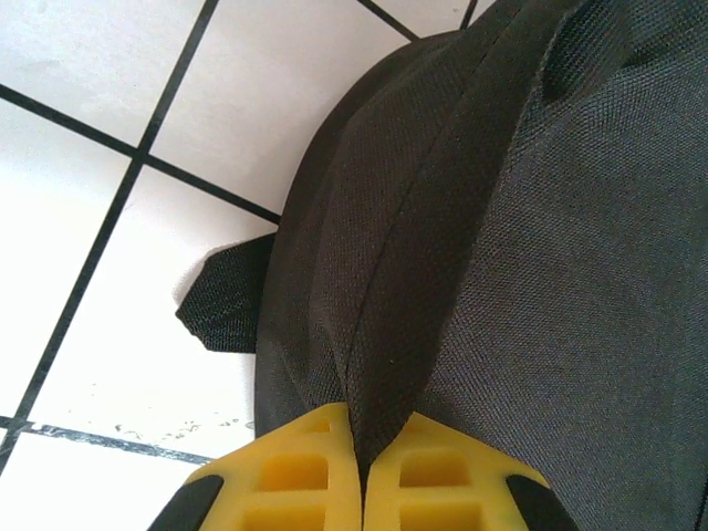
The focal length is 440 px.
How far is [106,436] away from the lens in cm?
15.8

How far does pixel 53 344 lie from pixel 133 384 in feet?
0.10

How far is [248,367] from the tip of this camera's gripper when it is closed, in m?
0.09

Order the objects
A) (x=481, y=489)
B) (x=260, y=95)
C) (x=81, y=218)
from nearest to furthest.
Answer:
(x=481, y=489) → (x=81, y=218) → (x=260, y=95)

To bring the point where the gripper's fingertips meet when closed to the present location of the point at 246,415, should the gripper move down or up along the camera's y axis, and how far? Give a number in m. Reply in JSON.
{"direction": "down", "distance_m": 0.026}

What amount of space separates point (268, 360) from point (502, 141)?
0.362 ft

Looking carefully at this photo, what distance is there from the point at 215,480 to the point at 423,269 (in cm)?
4.5

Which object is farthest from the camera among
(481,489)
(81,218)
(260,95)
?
(260,95)

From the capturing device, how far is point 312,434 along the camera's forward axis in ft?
0.25

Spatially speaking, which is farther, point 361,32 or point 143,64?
point 361,32

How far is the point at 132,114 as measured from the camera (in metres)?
0.15

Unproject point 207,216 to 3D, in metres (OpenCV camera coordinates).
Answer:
(-0.055, -0.020, 0.166)

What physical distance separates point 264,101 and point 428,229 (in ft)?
0.40

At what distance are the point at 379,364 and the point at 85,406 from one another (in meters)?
0.13

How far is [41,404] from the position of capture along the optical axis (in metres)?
0.15

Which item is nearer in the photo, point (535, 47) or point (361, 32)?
point (535, 47)

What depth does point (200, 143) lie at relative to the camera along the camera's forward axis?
162 mm

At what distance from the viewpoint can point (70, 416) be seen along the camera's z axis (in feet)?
0.50

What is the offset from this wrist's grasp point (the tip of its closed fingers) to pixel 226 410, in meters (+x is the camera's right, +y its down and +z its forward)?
(-0.052, 0.023, 0.081)

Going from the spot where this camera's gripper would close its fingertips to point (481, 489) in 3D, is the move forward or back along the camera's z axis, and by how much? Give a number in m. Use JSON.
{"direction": "back", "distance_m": 0.033}

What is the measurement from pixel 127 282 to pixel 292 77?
101mm

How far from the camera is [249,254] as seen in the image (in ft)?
0.56

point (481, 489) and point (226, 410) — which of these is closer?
point (481, 489)

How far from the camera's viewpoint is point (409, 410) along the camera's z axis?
7.0 centimetres

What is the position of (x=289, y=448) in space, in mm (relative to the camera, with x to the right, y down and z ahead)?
(-10, 30, 72)

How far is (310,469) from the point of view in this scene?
0.07 metres

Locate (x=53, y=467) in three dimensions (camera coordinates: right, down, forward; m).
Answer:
(-0.105, 0.070, 0.152)
